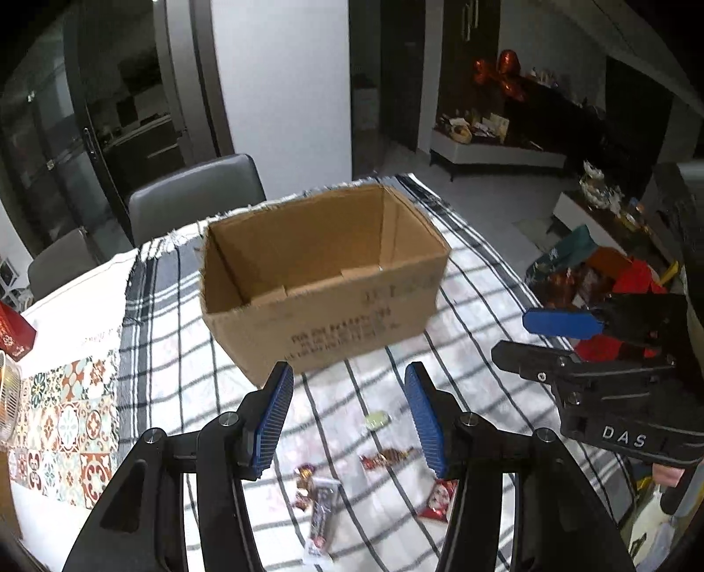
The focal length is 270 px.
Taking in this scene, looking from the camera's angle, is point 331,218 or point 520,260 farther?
point 520,260

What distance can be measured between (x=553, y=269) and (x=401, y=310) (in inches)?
18.89

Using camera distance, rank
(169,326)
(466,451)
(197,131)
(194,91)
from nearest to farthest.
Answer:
1. (466,451)
2. (169,326)
3. (194,91)
4. (197,131)

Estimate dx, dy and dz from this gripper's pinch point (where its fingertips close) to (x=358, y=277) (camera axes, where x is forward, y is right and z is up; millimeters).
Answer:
(88, 8, 52)

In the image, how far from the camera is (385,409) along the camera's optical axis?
29.7 cm

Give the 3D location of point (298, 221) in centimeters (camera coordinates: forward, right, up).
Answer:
(32.4, -6.3, 9.8)

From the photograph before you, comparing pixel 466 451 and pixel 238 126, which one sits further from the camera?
pixel 238 126

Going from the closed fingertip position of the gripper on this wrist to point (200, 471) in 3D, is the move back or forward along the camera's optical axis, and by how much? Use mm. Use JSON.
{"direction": "back", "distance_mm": 75}

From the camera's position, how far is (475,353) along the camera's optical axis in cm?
33.7

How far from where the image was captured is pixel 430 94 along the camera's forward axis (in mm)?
1889

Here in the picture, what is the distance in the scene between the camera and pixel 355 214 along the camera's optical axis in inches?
13.65

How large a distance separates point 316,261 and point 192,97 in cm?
127.5

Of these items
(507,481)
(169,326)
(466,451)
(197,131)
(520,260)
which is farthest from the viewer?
(520,260)

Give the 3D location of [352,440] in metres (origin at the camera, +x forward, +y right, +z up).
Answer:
(0.275, 0.004, -0.158)

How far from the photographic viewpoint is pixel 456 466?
0.209ft

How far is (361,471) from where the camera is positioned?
0.828ft

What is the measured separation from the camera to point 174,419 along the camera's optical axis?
279 mm

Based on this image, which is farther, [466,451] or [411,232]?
[411,232]

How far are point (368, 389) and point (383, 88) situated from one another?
137.86 inches

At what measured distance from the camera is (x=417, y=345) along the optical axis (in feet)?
1.146

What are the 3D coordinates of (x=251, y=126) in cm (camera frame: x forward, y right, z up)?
(102.3, -45.9, 80.9)

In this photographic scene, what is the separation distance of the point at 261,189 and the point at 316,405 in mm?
522

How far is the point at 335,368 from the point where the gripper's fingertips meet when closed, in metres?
0.209

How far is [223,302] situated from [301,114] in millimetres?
1186

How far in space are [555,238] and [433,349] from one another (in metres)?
2.091

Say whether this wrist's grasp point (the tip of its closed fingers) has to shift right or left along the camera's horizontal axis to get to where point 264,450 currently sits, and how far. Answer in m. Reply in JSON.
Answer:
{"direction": "left", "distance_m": 0.028}

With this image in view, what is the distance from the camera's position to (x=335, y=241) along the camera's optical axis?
1.207 ft
